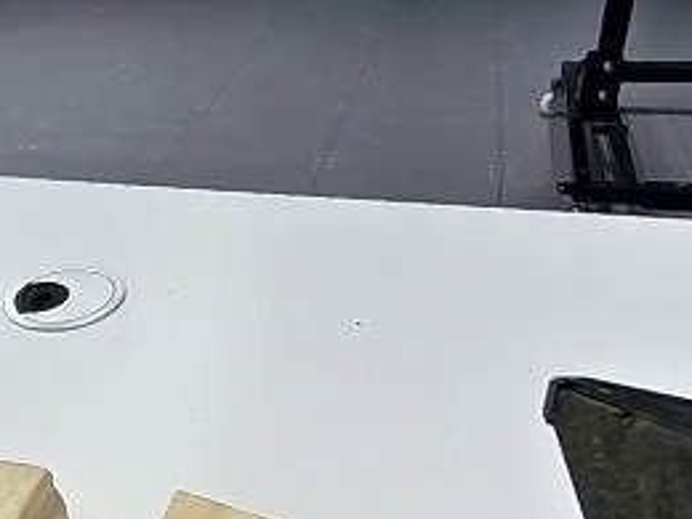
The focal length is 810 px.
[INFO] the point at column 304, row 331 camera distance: 36.2 cm.
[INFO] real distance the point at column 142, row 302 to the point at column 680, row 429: 32.4 cm.
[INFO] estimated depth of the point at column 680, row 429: 8.1 cm.
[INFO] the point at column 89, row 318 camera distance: 36.4 cm.
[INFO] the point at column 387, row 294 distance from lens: 39.1 cm.
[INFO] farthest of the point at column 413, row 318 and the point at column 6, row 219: The point at column 6, row 219.
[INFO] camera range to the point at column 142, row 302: 37.9 cm.
